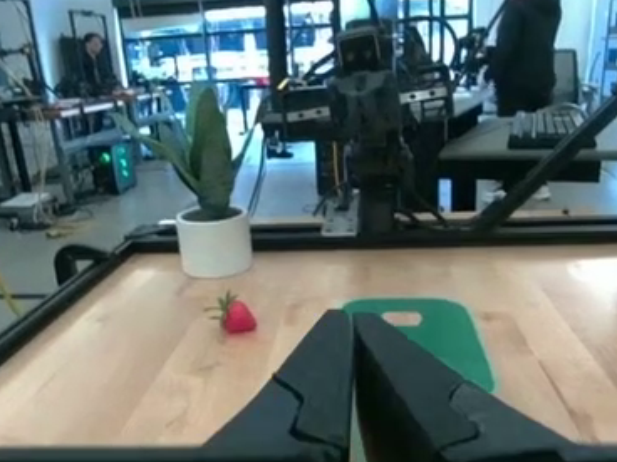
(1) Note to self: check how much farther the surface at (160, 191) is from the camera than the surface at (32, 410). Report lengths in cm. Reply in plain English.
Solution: With the surface at (32, 410) set to zero depth, the surface at (160, 191) sits at 443.0 centimeters.
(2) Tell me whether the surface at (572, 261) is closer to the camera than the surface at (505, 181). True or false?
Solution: True
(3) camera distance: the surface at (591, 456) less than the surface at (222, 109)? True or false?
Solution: True
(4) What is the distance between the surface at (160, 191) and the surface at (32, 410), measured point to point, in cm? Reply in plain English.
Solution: The segment joining the surface at (160, 191) and the surface at (32, 410) has a length of 459.3 centimeters.
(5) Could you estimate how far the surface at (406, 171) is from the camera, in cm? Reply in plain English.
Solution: The distance from the camera to the surface at (406, 171) is 73.5 centimeters.
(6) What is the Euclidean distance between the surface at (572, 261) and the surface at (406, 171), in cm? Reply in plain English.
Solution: Taking depth into account, the surface at (572, 261) and the surface at (406, 171) are 23.8 centimeters apart.
